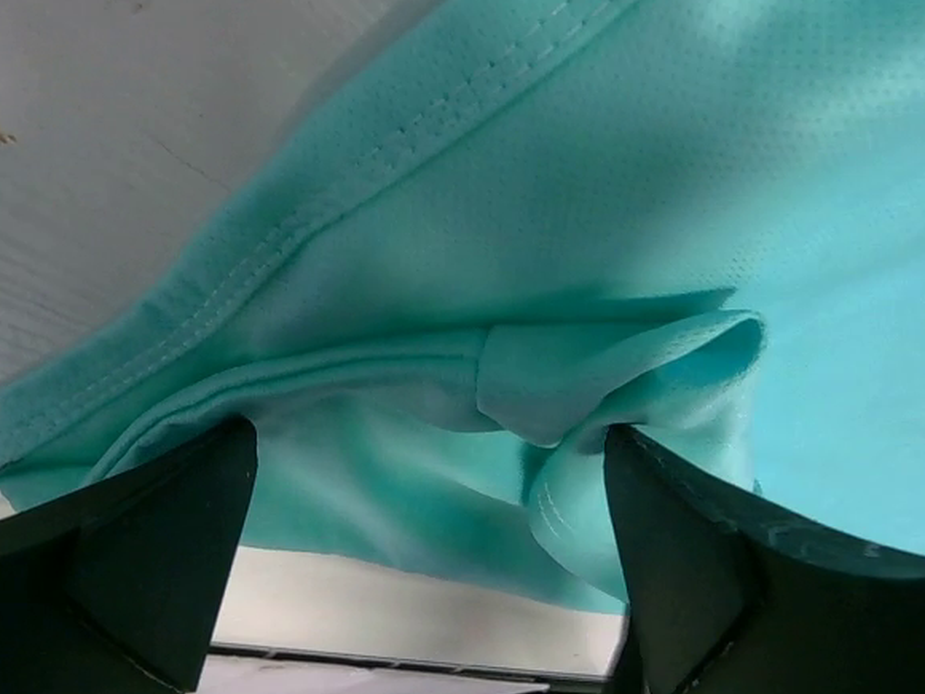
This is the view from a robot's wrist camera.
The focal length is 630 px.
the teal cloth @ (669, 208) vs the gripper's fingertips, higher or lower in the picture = Higher
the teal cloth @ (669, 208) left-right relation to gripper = Right
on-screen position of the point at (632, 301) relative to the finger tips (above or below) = Above
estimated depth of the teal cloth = 4.2 inches
